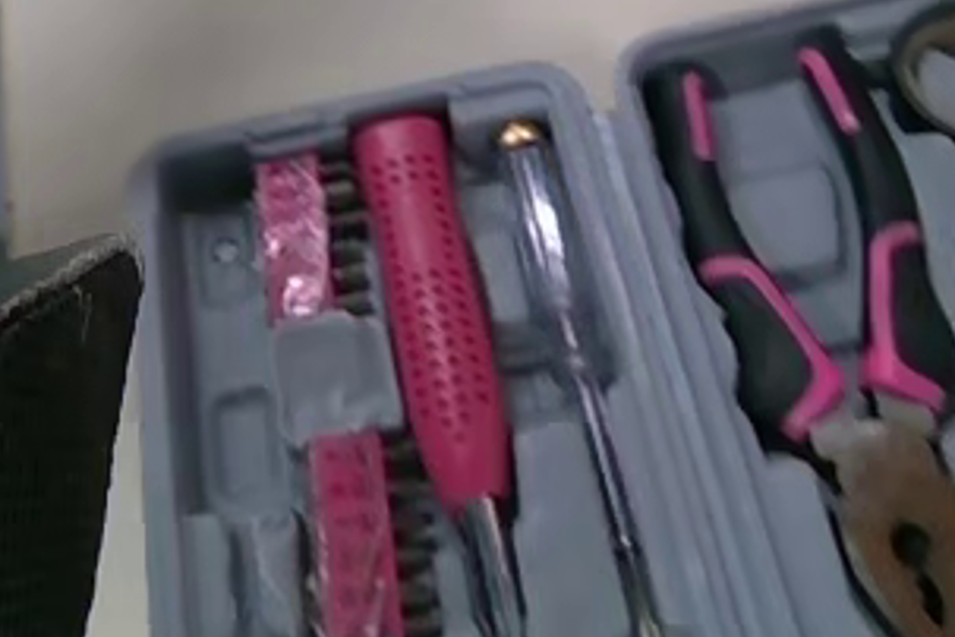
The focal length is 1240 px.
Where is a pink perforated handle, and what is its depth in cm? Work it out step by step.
Pixel: (436, 310)
Opposite edges: (388, 321), (483, 302)
Size in the image = sqrt((483 - 388)^2 + (321 - 302)^2) = 97 px
Actual size: about 2.3 cm
Depth = focal length * actual size / size in the image = 1240 * 2.3 / 97 = 29.4 cm
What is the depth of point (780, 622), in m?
0.25
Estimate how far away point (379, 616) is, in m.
0.26
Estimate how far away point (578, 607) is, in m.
0.26
